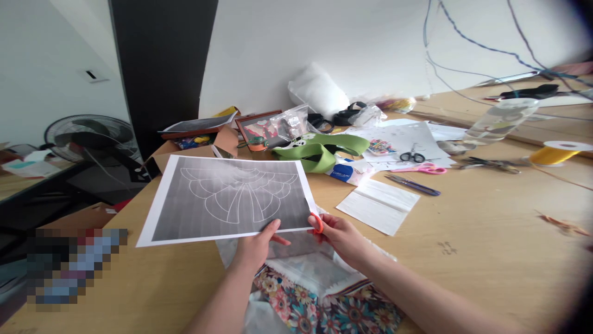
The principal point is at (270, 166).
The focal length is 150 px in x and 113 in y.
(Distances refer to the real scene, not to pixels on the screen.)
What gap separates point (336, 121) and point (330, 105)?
0.130 m

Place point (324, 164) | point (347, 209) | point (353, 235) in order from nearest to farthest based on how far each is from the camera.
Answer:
point (353, 235) < point (347, 209) < point (324, 164)

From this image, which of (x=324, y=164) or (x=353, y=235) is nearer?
(x=353, y=235)

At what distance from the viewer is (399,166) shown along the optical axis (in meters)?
0.468

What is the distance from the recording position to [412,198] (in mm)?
364

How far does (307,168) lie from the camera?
441mm

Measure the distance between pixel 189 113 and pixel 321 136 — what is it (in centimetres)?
85.5

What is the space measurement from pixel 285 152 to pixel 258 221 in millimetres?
308

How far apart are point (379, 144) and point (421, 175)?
0.666ft

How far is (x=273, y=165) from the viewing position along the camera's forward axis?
0.365 metres

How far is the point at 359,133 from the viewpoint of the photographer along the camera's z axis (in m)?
0.704

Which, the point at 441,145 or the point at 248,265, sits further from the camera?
the point at 441,145

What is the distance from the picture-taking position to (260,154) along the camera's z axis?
0.545 m

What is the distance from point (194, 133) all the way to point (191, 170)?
33.3 cm

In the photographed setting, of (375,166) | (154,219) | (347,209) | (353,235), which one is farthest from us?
(375,166)

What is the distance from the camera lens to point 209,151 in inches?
17.48

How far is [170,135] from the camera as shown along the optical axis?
552 millimetres

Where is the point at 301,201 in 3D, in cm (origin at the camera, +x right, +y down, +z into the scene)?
(6.6, 9.9, 31.3)

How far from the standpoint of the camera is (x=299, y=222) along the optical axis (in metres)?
0.282

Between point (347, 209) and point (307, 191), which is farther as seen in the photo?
point (347, 209)

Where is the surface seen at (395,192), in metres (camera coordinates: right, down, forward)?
(0.332, 0.091, 0.387)

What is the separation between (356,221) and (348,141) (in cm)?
28.7

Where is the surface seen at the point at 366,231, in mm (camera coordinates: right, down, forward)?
(205, 186, 312)
